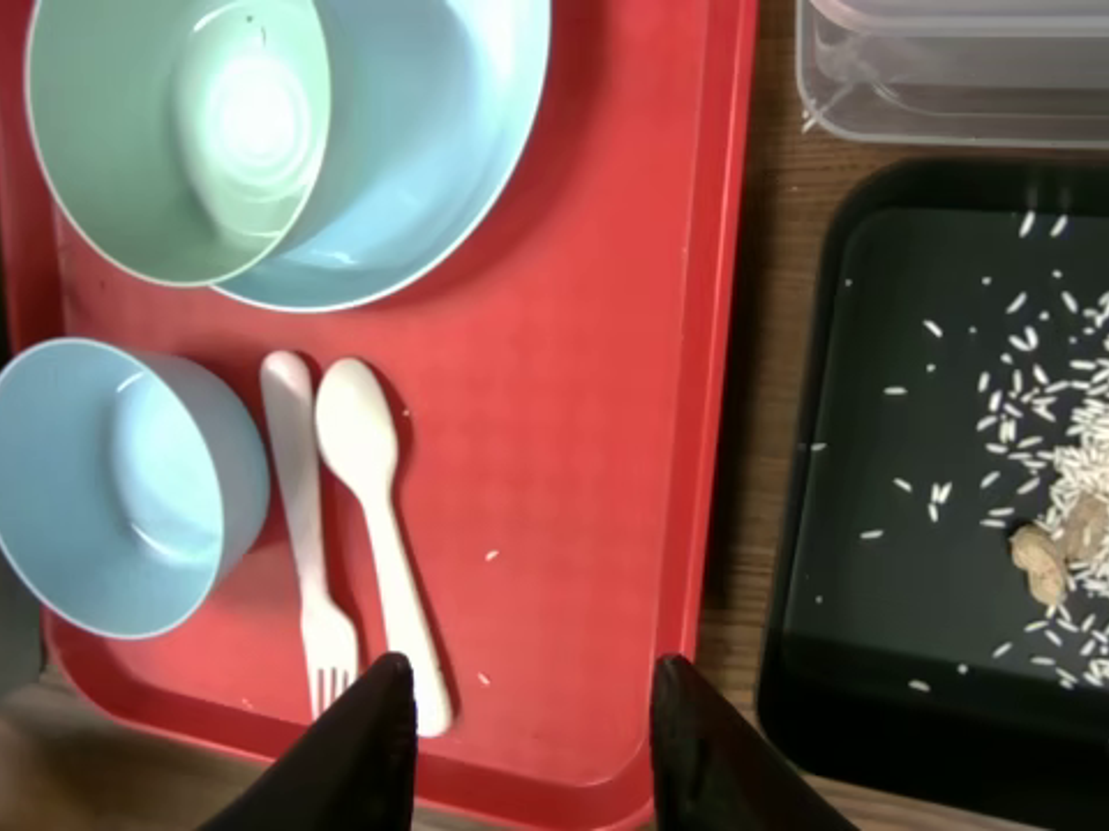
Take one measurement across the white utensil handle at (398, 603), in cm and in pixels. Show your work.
True span: about 10.2 cm
Opposite edges: (368, 499), (438, 734)
Span in pixels = sqrt((438 - 368)^2 + (734 - 499)^2) = 245 px
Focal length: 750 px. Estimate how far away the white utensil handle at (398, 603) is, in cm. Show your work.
Depth = focal length * true span / span in pixels = 750 * 10.2 / 245 = 31.2 cm
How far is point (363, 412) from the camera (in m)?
0.289
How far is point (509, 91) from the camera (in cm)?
24.6
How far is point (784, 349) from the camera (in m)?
0.248
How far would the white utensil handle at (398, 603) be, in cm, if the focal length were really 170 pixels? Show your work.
Depth = focal length * true span / span in pixels = 170 * 10.2 / 245 = 7.1 cm
